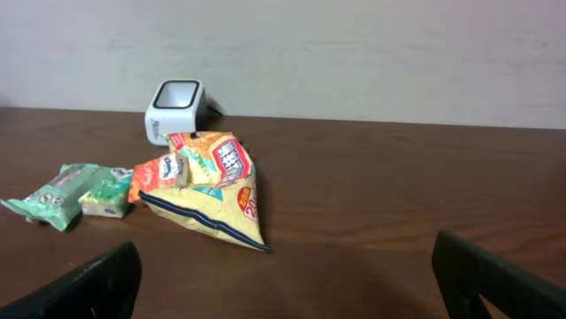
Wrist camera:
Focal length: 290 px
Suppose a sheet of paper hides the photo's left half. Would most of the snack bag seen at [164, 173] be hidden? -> yes
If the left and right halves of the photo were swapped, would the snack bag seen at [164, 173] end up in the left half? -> no
